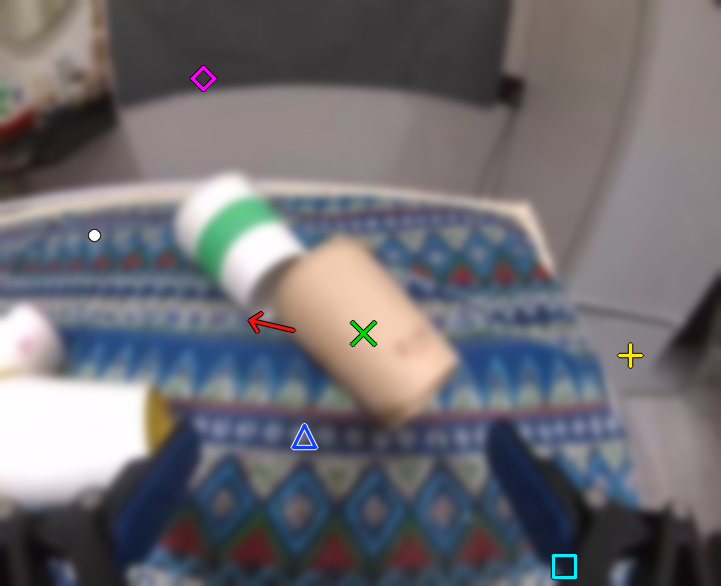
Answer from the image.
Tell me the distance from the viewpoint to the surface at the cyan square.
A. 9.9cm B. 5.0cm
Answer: B
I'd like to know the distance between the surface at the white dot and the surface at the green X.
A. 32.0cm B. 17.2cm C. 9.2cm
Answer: A
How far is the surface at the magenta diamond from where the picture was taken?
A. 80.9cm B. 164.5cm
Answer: A
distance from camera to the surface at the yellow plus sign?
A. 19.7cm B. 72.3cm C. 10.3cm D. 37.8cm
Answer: B
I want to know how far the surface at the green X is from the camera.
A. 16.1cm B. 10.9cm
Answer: A
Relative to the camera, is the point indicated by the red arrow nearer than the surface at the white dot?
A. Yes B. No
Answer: A
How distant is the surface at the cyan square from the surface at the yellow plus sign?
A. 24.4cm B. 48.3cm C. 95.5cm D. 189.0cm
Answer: C
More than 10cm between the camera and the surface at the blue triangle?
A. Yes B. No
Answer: A
